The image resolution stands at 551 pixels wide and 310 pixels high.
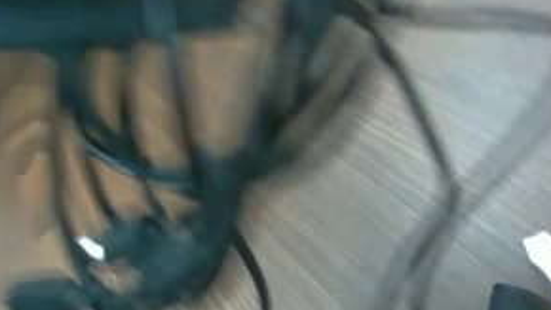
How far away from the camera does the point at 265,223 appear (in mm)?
412

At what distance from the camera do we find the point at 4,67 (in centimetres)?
81.8

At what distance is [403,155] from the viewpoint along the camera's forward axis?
365mm

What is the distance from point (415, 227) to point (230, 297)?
0.13m

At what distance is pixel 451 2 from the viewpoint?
38.6 centimetres

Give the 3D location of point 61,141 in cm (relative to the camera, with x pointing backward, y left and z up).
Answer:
(-65.8, 23.5, 1.4)

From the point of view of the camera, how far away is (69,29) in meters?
0.15

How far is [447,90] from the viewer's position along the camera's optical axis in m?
0.36

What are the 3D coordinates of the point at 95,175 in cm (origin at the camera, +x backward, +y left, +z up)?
(-57.6, 17.1, -2.0)

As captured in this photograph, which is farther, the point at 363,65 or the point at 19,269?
the point at 19,269

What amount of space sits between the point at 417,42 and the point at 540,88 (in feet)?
0.28

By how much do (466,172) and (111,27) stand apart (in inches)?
9.27

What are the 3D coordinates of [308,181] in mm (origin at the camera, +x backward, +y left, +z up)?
(-402, -20, -16)

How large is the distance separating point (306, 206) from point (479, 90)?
123 mm

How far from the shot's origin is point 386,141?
375 mm

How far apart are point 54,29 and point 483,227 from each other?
0.24 metres

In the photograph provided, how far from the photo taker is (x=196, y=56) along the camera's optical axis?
55.1cm

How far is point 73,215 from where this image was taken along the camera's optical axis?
0.57m

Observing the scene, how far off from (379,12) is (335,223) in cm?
14.9
